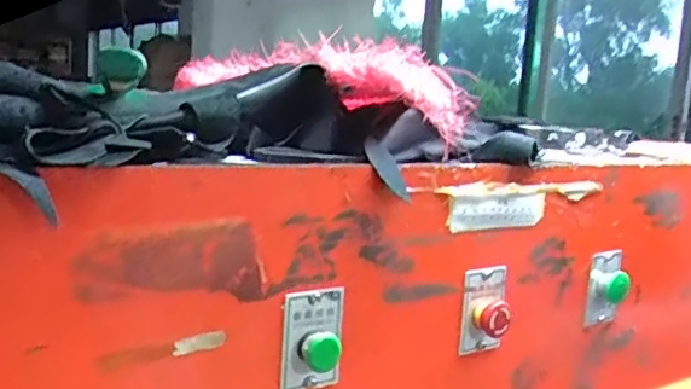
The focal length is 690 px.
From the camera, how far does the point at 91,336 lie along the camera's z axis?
0.497m

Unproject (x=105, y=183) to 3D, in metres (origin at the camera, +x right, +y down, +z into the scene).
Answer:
(-0.166, -0.008, 0.482)

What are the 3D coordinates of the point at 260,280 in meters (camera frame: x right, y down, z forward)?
(-0.069, 0.070, 0.566)

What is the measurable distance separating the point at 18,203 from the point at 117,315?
0.111 meters

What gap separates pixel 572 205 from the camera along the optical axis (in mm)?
765

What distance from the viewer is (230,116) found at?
0.611m

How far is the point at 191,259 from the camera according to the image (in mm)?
535

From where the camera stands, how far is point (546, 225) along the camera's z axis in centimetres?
74.9

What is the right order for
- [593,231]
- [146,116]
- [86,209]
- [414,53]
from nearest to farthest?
1. [86,209]
2. [146,116]
3. [414,53]
4. [593,231]

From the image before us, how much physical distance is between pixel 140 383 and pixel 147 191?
0.491 feet

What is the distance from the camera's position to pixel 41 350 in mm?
480

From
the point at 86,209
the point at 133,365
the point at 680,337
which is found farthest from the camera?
the point at 680,337

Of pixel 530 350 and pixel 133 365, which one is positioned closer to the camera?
pixel 133 365

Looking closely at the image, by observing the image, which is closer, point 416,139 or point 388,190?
point 388,190

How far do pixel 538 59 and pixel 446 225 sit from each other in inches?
80.36

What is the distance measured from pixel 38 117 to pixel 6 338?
17.2 centimetres

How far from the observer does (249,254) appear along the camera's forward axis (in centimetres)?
56.1

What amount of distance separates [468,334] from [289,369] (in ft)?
0.709

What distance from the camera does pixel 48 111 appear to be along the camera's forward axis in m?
0.542

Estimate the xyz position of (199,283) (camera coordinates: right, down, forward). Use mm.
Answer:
(-114, 69, 542)

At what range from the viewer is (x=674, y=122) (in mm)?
2284

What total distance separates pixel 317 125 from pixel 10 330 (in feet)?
1.040

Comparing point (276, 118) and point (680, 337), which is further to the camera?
point (680, 337)
